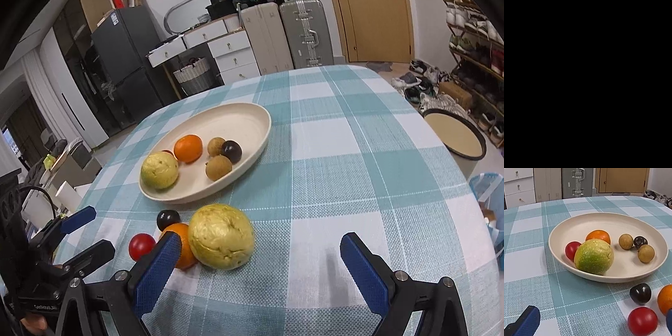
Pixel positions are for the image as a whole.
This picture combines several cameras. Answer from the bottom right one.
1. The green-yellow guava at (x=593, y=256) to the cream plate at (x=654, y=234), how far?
17.4 centimeters
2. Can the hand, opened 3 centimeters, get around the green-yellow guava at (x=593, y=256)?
no
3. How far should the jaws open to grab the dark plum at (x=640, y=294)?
3.1 centimeters
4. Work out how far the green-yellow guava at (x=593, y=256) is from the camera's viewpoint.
21.2 centimeters
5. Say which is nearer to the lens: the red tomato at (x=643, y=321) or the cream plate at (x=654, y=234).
the red tomato
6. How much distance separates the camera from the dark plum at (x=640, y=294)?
20.1 centimeters
